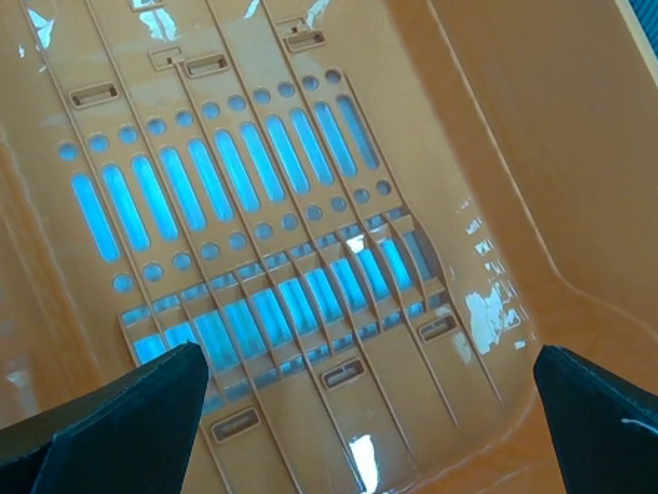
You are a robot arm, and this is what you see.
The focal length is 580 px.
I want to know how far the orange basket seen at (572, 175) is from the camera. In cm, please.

I'd estimate 28.9 centimeters.

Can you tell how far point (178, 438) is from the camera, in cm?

That's 13.0 centimeters.

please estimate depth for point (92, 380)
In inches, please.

About 11.4 inches from the camera.

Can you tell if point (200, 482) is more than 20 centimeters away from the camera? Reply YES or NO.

YES.

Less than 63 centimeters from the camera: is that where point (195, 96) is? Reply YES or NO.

YES.

